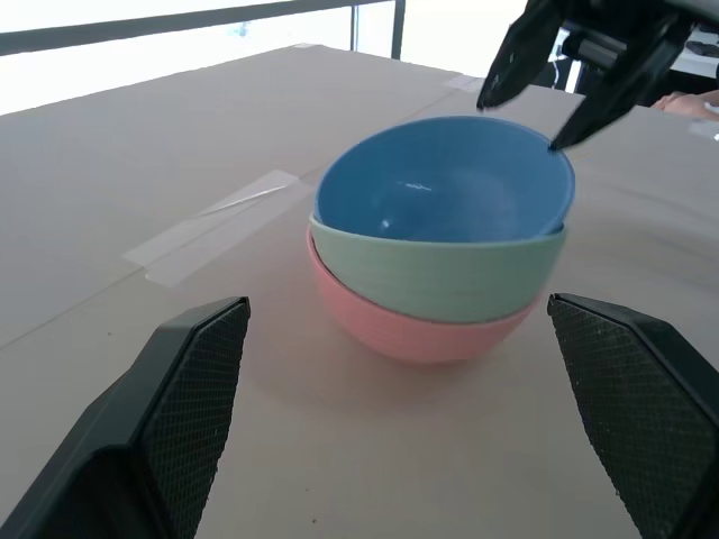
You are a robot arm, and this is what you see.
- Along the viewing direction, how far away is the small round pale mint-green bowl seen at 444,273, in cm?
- ~18.3 centimetres
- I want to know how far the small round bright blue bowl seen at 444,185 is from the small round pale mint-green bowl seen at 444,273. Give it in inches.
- ~4.7 inches
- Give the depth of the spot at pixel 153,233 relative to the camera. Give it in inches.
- ~13.8 inches
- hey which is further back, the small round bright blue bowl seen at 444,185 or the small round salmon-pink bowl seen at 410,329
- the small round bright blue bowl
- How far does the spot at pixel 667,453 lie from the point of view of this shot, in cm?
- ~6.5 centimetres
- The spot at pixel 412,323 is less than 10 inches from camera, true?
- yes
